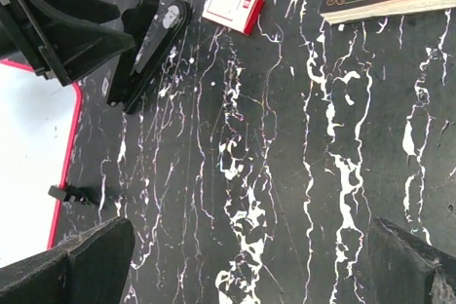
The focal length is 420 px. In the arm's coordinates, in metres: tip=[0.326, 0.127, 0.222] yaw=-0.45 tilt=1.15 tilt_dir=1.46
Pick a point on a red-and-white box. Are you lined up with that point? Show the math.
Red-and-white box: at (233, 6)
Where the gripper would land if lowered vertically: (426, 235)
Offset right in the picture ≈ -0.174 m
Offset up in the picture ≈ 0.240 m
Picture right, in the arm's axes = (cos(yaw), sin(yaw)) = (cos(-0.45), sin(-0.45)) = (0.900, -0.435)
Picture up, in the arm's axes = (-sin(yaw), cos(yaw)) = (0.435, 0.900)
Move = offset right · picture right + offset up · picture up = -0.174 · (0.900, -0.435) + 0.240 · (0.435, 0.900) = (-0.052, 0.292) m
Goal = tip + move = (0.326, 0.127) + (-0.052, 0.292) = (0.274, 0.419) m
Length of the move = √((-0.052)² + 0.292²) = 0.297 m
Lined up (within 0.02 m)? 0.297 ≥ 0.02, so no
